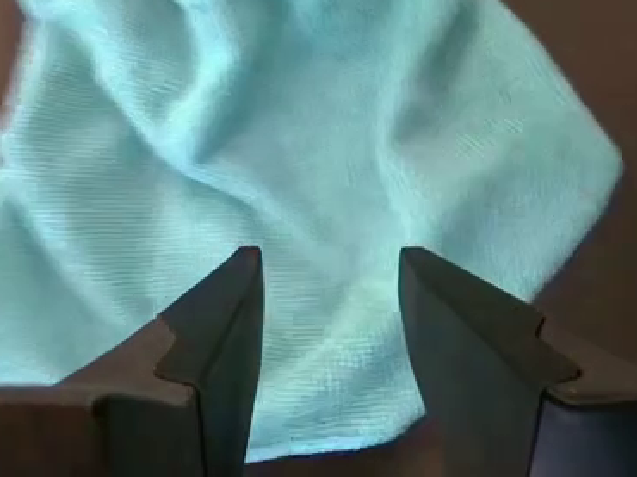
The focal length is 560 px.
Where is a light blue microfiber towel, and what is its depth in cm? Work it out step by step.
Pixel: (290, 97)
Edges: (13, 91), (593, 220)
Apparent span = sqrt((593 - 13)**2 + (220 - 91)**2) = 594 px
Physical span ~ 18.1 cm
Distance from the camera = focal length * physical span / apparent span = 560 * 18.1 / 594 = 17.1 cm
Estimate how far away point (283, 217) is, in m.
0.173
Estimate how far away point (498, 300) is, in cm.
8.0
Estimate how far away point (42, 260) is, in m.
0.174
